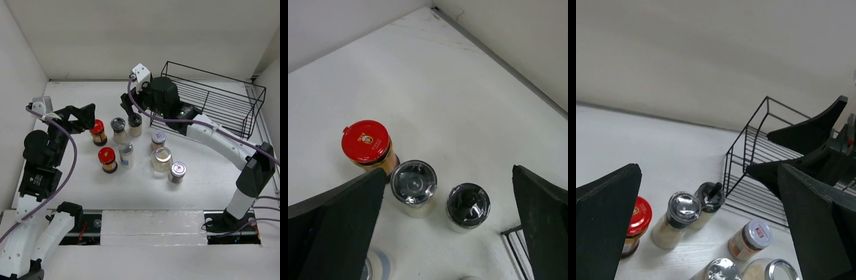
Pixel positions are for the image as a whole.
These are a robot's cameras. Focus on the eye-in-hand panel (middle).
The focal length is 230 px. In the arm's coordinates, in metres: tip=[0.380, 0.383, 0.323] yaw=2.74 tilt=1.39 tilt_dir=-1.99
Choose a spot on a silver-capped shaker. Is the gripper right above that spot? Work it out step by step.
Silver-capped shaker: at (413, 183)
Spot straight below the gripper: (439, 233)
Error right in the image ≈ -0.038 m
Error up in the image ≈ 0.046 m
Image right, in the arm's axes = (cos(yaw), sin(yaw)) = (cos(2.74), sin(2.74)) = (-0.920, 0.391)
Image up, in the arm's axes = (-sin(yaw), cos(yaw)) = (-0.391, -0.920)
Move = error right × image right + error up × image up = -0.038 × (-0.920, 0.391) + 0.046 × (-0.391, -0.920) = (0.017, -0.057) m
New position = tip + move = (0.380, 0.383) + (0.017, -0.057) = (0.397, 0.326) m
Length of the move = √(0.017² + (-0.057)²) = 0.059 m
Lined up (within 0.02 m)? 0.059 ≥ 0.02, so no
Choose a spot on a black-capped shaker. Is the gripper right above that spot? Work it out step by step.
Black-capped shaker: at (468, 206)
Spot straight below the gripper: (439, 233)
Error right in the image ≈ 0.037 m
Error up in the image ≈ 0.021 m
Image right, in the arm's axes = (cos(yaw), sin(yaw)) = (cos(2.74), sin(2.74)) = (-0.920, 0.391)
Image up, in the arm's axes = (-sin(yaw), cos(yaw)) = (-0.391, -0.920)
Move = error right × image right + error up × image up = 0.037 × (-0.920, 0.391) + 0.021 × (-0.391, -0.920) = (-0.042, -0.005) m
New position = tip + move = (0.380, 0.383) + (-0.042, -0.005) = (0.338, 0.378) m
Length of the move = √((-0.042)² + (-0.005)²) = 0.042 m
Lined up (within 0.02 m)? 0.042 ≥ 0.02, so no
